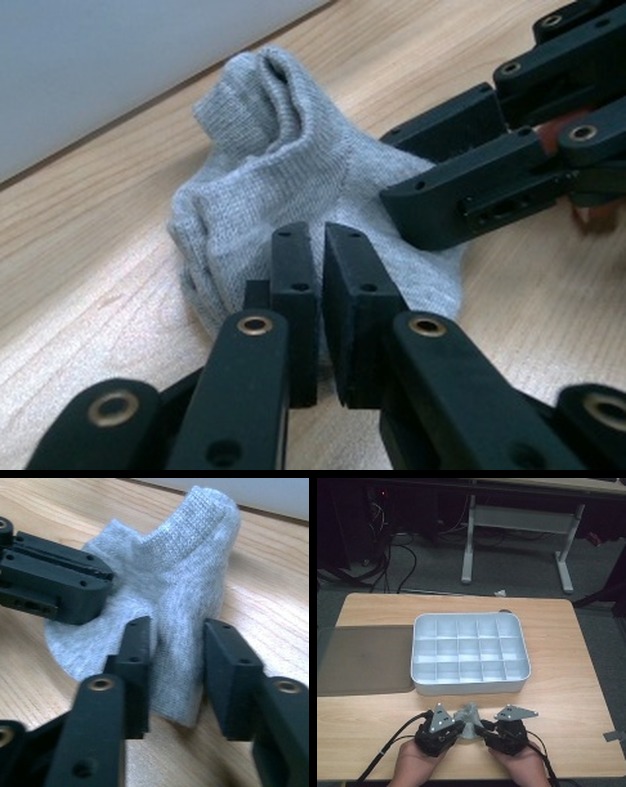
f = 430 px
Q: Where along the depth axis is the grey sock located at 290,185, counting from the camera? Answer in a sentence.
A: The grey sock located at 290,185 lies at roughly 99 mm from the camera.
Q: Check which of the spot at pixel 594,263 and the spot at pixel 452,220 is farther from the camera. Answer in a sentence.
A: Of the pair the spot at pixel 594,263 and the spot at pixel 452,220, the one farther out is the spot at pixel 594,263.
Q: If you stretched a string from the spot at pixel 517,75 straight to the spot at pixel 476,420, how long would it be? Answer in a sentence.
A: In the real scene, the spot at pixel 517,75 and the spot at pixel 476,420 are separated by 109 mm, point to point.
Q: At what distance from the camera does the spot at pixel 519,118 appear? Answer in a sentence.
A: The distance between the lens and the spot at pixel 519,118 is 132 mm.
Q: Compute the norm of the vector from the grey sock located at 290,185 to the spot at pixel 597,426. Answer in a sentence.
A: Measured point to point, the grey sock located at 290,185 and the spot at pixel 597,426 are 70 mm apart.
